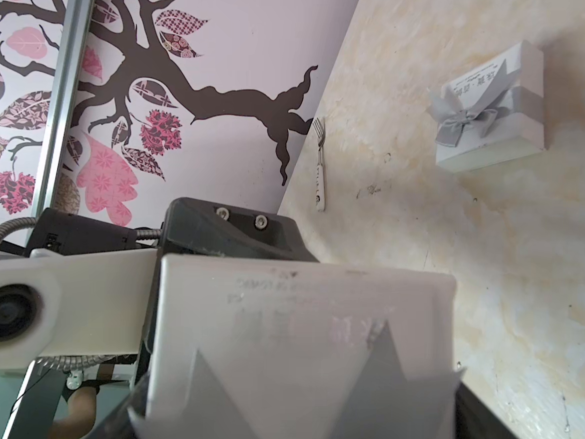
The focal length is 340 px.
offset from gripper axis to the grey bow at [447, 111] - right by 12.4 centimeters, then up by 2.2 centimeters
Camera frame vertical offset sign from the tool axis for the white box at [513, 138] - up
L/R of the white box at [513, 138] w.r.t. gripper - right
forward distance from fingertips along the gripper's axis to the white box at [513, 138] - 16.3 centimeters
